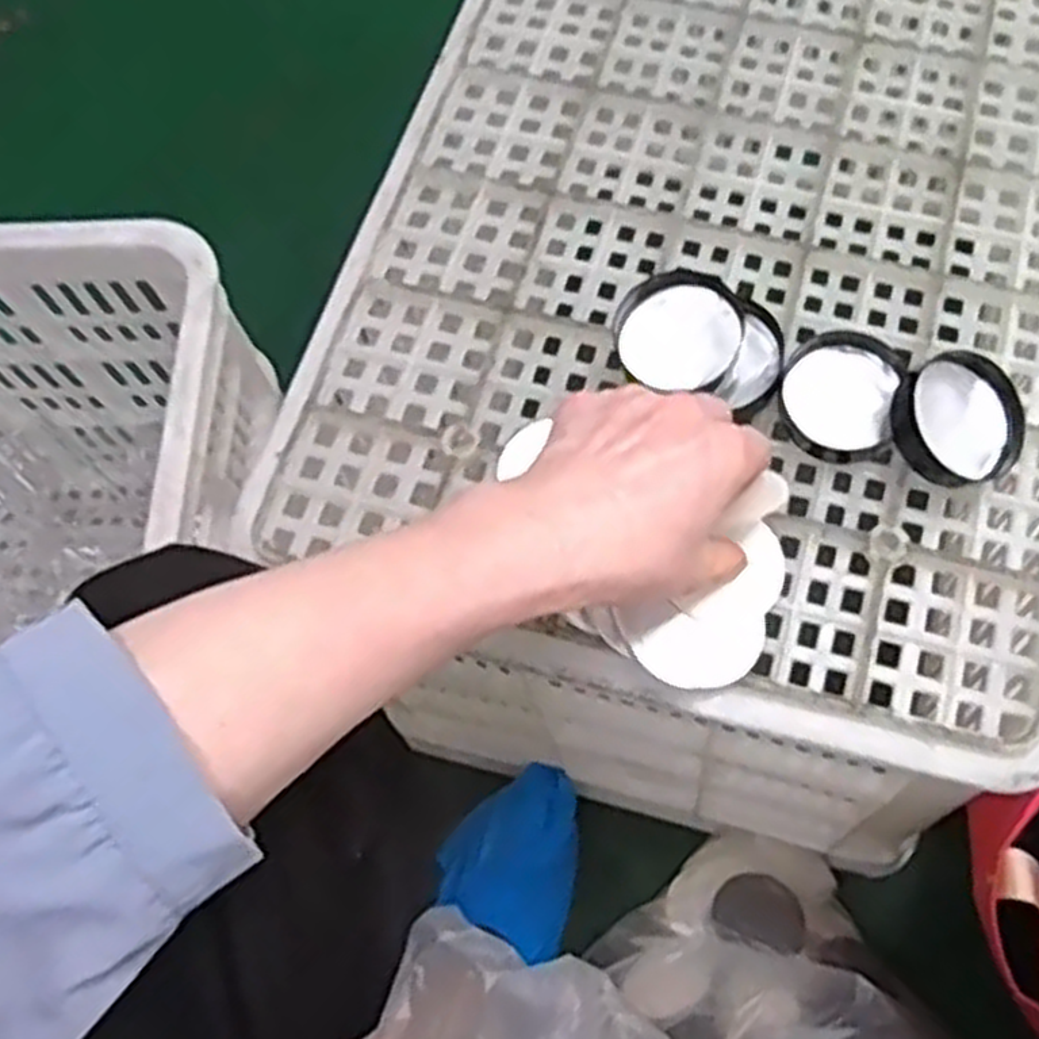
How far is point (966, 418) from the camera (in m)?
0.52
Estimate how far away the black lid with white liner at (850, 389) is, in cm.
54.5
